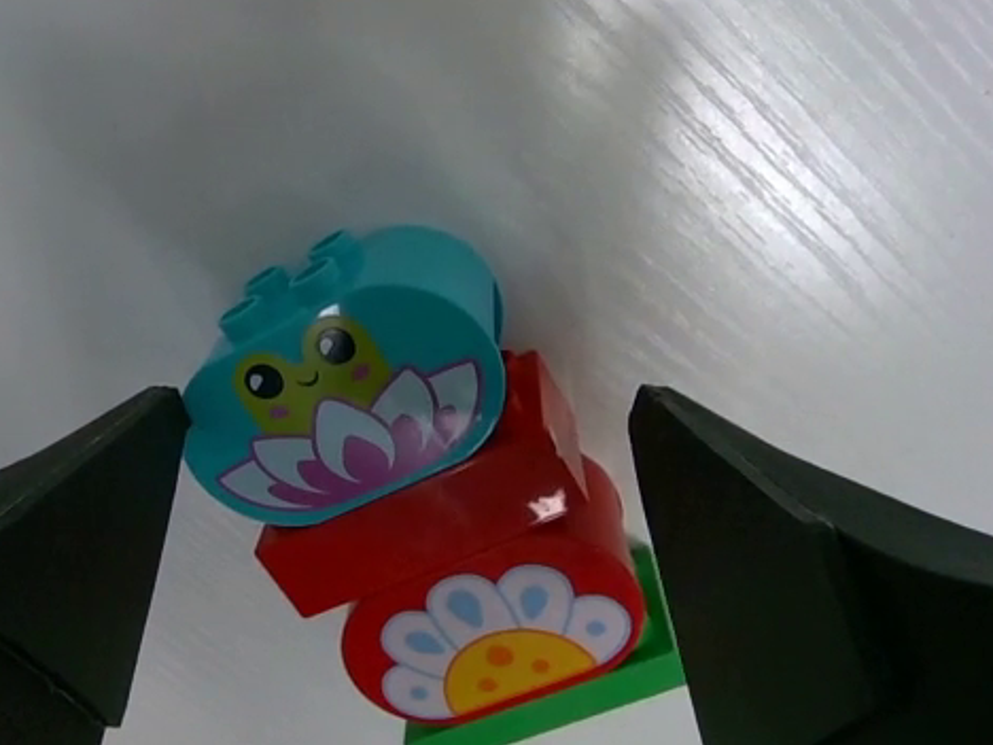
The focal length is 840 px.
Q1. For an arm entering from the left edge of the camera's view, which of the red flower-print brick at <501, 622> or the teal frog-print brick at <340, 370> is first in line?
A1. the teal frog-print brick

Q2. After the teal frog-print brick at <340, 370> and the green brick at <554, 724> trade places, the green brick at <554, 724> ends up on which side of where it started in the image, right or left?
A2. left

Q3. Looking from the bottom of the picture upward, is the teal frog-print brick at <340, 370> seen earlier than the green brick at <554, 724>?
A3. no

